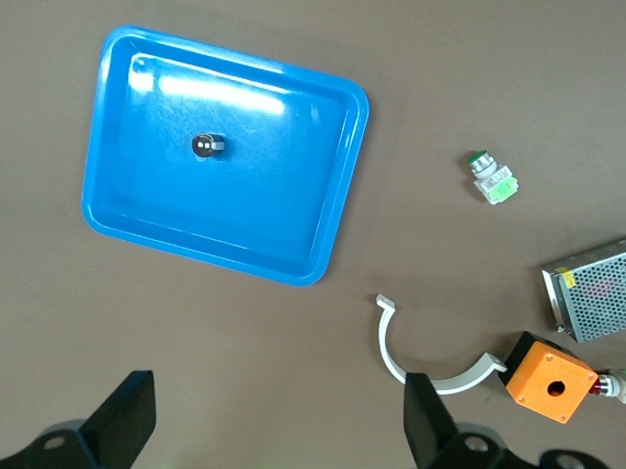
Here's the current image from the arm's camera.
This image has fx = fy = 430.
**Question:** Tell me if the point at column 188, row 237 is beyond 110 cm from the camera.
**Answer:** no

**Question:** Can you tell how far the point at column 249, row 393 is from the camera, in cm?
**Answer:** 62.5 cm.

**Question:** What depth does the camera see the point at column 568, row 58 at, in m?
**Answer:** Close to 0.508 m.

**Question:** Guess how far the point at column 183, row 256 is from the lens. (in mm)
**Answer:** Estimated at 586 mm.

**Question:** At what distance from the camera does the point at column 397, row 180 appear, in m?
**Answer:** It's roughly 0.549 m from the lens.

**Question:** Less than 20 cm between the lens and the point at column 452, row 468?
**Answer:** yes

